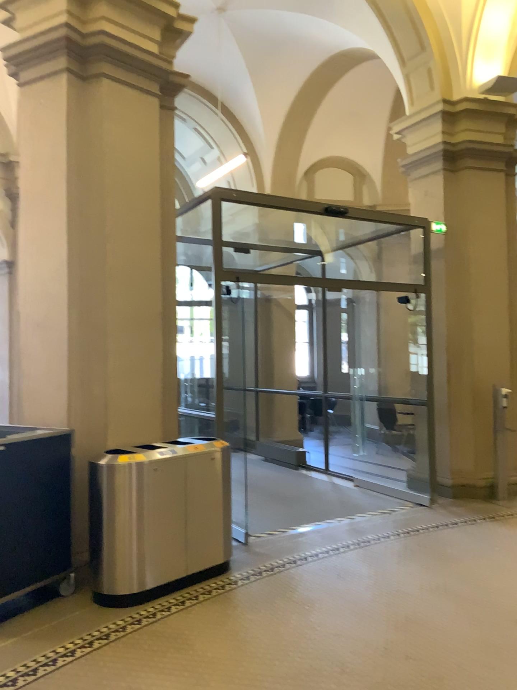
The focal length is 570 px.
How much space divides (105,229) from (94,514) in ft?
7.34

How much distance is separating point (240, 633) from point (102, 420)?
1894 millimetres

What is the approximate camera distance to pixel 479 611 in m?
3.74

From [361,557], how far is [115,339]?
2.68 meters

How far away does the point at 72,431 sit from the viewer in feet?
14.4

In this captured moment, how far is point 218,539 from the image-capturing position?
4.56 m

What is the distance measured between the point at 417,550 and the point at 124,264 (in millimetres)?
3469

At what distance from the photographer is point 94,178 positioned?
4.55 m

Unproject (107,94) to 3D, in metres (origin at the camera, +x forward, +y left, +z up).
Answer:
(4.73, 1.23, 2.00)

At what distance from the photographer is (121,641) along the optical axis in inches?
134

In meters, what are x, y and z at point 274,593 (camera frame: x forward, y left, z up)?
(4.04, -0.12, -1.80)

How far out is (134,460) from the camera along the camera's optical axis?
3.99 metres

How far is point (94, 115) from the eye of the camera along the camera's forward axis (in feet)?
15.2

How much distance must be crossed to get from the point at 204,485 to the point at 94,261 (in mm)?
1939

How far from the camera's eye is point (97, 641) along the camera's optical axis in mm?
3422

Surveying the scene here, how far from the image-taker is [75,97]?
4.59 meters

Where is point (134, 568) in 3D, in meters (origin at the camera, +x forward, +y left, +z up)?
(3.96, 0.85, -1.59)

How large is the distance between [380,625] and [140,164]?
12.8 feet
